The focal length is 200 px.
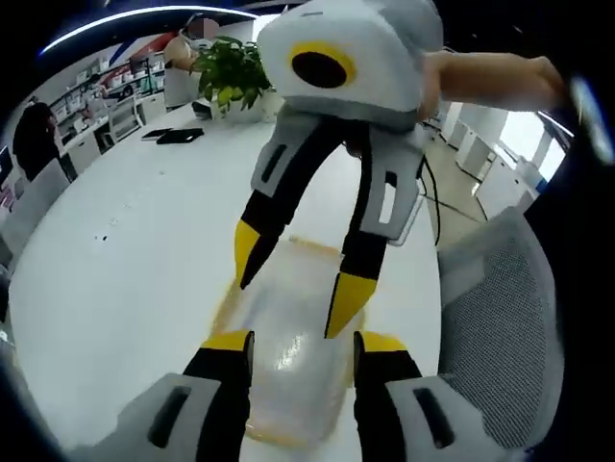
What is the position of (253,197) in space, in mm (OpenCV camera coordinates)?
(-34, -26, 127)

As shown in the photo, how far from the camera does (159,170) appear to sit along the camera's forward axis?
0.384 meters

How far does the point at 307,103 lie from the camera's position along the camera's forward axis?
0.096 metres

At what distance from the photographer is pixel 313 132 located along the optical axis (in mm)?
110

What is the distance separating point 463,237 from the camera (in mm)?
270

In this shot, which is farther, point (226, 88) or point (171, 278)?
point (226, 88)

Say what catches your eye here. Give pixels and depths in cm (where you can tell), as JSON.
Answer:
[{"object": "grey mesh chair", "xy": [504, 317]}, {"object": "potted plant", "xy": [231, 72], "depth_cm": 42.1}, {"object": "clear plastic food container", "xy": [287, 356]}, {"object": "white worktop", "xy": [126, 259]}]

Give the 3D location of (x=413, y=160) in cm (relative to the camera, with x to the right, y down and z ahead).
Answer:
(5.6, -4.0, 8.9)

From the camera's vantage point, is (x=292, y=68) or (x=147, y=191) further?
(x=147, y=191)

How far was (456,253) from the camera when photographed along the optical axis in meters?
0.279

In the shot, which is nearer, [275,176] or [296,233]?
[275,176]

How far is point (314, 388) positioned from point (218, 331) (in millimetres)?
121

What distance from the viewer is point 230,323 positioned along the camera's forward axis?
0.204 meters

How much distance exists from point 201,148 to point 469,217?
8.382 feet

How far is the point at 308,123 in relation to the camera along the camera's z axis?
0.110 metres

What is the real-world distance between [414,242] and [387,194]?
0.123 metres

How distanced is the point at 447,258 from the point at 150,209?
21.74 inches

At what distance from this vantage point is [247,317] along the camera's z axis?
21.3cm
